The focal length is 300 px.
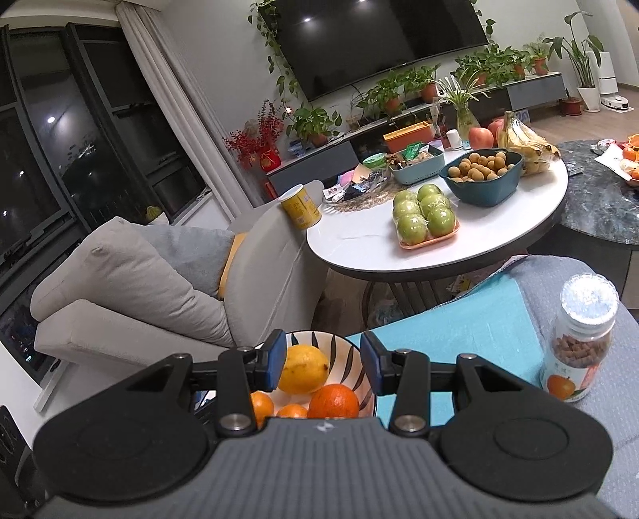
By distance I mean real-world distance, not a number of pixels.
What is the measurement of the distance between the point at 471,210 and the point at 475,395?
1.979ft

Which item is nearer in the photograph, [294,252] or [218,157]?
[294,252]

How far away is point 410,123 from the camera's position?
1939 millimetres

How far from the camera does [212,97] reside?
6.703 feet

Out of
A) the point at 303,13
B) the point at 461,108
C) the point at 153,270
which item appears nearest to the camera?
the point at 153,270

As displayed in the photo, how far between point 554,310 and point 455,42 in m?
2.52

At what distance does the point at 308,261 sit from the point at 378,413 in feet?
2.60

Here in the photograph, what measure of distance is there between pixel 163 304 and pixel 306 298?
0.50 meters

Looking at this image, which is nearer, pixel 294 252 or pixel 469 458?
pixel 469 458

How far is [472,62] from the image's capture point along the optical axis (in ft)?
5.63

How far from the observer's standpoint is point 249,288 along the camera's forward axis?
0.69 m

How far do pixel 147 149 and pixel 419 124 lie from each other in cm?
174.8

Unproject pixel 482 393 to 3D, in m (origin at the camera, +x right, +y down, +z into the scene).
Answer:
(0.040, 0.032, 0.062)

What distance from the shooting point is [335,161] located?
2.11m

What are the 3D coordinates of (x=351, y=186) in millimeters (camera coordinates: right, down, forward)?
(87, -241, 884)

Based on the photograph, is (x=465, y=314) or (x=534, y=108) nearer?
(x=465, y=314)

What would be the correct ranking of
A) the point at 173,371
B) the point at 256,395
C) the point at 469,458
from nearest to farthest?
the point at 469,458
the point at 173,371
the point at 256,395

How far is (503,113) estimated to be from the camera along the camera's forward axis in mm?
1827

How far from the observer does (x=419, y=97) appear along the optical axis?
76.76 inches

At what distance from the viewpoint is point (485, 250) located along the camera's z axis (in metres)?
0.46

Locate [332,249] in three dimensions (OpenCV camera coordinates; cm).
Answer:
(2.4, -3.8, 71.8)

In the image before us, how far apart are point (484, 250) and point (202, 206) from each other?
1886 millimetres

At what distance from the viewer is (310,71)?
1933mm
